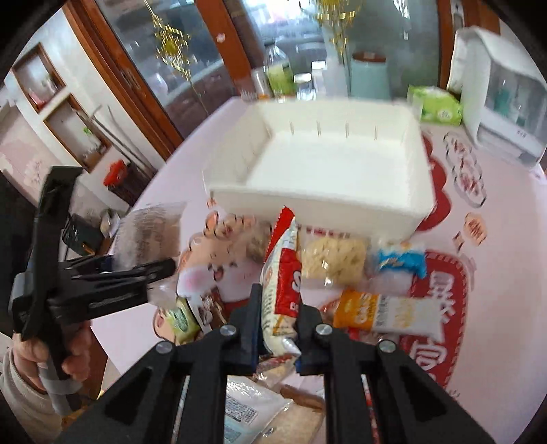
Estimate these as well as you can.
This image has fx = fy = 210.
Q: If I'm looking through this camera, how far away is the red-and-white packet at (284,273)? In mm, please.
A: 94
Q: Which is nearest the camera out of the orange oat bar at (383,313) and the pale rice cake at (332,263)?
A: orange oat bar
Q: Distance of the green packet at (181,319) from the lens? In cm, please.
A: 26.3
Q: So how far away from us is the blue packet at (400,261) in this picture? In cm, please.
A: 21.9
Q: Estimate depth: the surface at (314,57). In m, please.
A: 0.449
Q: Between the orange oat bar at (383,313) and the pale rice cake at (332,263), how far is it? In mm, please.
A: 84
